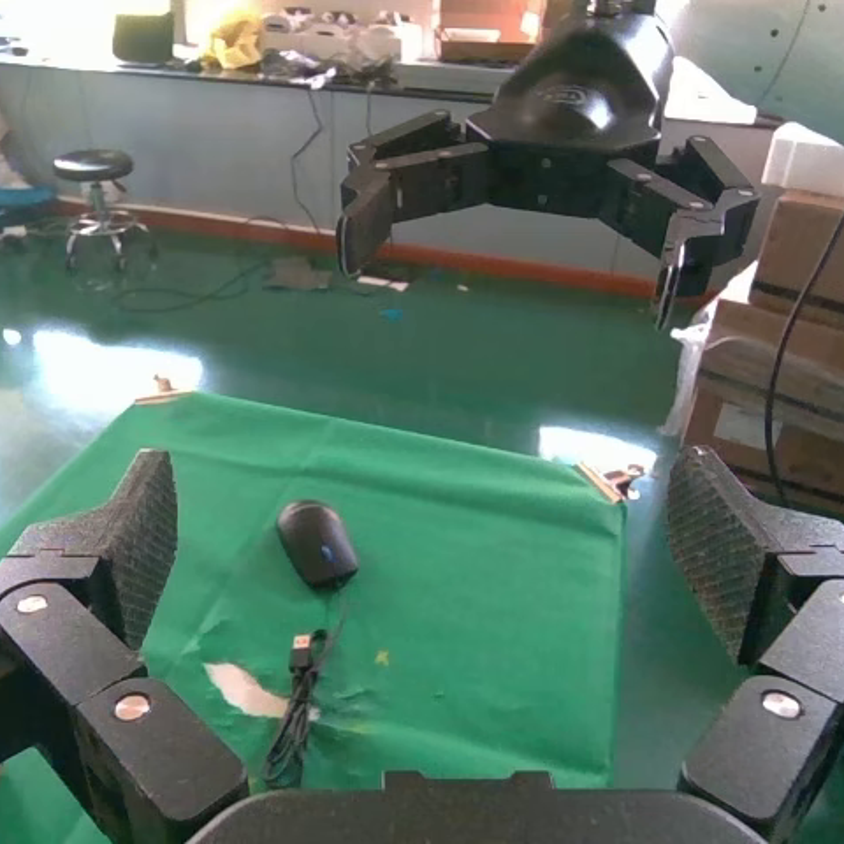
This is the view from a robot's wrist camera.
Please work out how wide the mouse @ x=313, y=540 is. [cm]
It measures about 5.8 cm.
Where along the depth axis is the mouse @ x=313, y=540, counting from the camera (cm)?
I'd estimate 68.5 cm.
